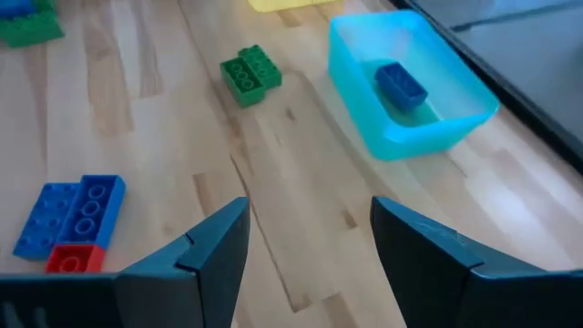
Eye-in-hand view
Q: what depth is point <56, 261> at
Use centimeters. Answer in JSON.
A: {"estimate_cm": 22.6}
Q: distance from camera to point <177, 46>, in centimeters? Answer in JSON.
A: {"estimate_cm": 41.3}
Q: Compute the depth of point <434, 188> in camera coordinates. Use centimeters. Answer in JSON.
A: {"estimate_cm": 31.3}
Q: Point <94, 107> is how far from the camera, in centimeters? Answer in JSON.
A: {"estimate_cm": 34.1}
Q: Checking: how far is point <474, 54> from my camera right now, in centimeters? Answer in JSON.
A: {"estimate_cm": 42.5}
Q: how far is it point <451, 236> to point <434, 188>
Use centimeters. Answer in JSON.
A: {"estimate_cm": 26.3}
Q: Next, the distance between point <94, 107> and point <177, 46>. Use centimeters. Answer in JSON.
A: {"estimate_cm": 14.0}
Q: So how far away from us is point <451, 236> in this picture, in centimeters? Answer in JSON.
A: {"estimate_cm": 7.5}
